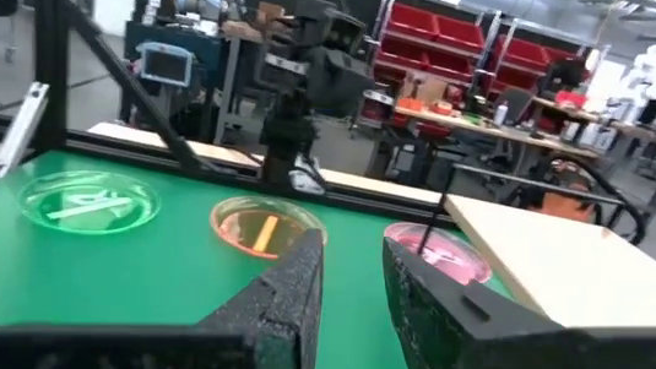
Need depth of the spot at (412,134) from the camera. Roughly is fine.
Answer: The camera is separated from the spot at (412,134) by 3.0 m.
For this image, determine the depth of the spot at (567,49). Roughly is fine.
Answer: The depth at the spot at (567,49) is 4.4 m.
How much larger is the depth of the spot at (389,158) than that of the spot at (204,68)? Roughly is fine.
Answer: Compared with the spot at (204,68), the spot at (389,158) is farther from the lens by 0.5 m.
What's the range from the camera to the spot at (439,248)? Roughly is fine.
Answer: The depth of the spot at (439,248) is 0.6 m.
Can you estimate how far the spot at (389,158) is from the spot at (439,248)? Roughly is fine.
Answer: Between the spot at (439,248) and the spot at (389,158), the distance is 2.3 m.
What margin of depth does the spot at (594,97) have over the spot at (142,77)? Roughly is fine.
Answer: From the viewpoint, the spot at (594,97) is farther than the spot at (142,77) by approximately 1.1 m.
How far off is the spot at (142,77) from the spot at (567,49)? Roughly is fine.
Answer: The distance of the spot at (567,49) from the spot at (142,77) is about 4.4 m.
